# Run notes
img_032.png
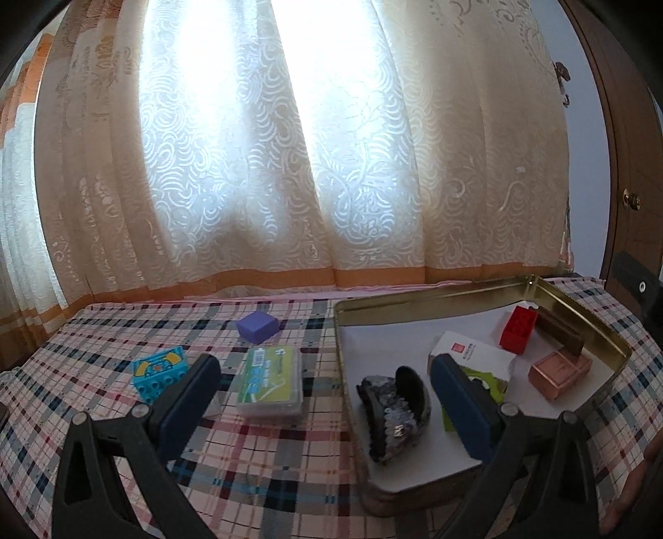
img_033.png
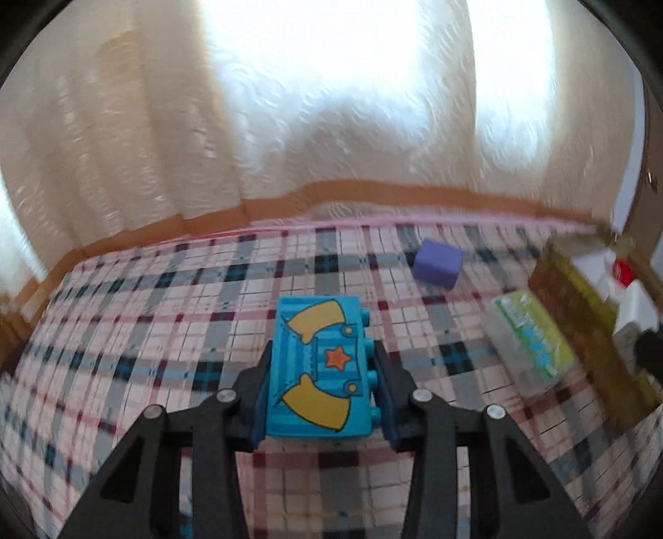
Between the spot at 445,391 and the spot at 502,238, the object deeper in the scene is the spot at 502,238.
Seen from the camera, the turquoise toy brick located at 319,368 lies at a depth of 9.3 centimeters.
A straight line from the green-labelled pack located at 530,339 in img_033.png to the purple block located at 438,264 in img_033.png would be 9.6 centimeters long.
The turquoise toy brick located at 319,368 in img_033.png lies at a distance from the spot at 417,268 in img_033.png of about 14.0 centimeters.
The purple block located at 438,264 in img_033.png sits 19.1 centimeters from the camera.
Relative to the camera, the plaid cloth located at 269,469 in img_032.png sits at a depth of 14.3 centimeters.
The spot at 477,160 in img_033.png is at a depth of 24.1 centimeters.
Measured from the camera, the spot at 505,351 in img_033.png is 13.4 centimeters away.
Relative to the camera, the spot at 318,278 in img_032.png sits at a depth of 39.2 centimeters.
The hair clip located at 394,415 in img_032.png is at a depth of 14.3 centimeters.
